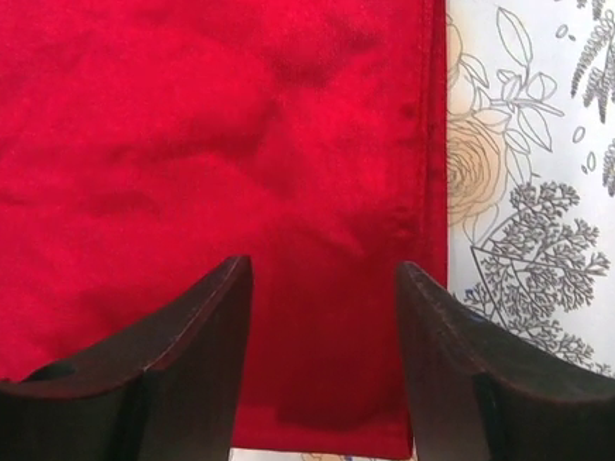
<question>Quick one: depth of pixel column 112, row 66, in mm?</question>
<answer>187 mm.</answer>
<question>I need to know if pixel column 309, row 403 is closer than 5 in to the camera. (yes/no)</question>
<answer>No.</answer>
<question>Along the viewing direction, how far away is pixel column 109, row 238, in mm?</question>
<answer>199 mm.</answer>
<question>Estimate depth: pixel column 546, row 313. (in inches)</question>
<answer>7.7 in.</answer>
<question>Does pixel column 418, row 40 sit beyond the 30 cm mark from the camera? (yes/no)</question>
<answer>No.</answer>
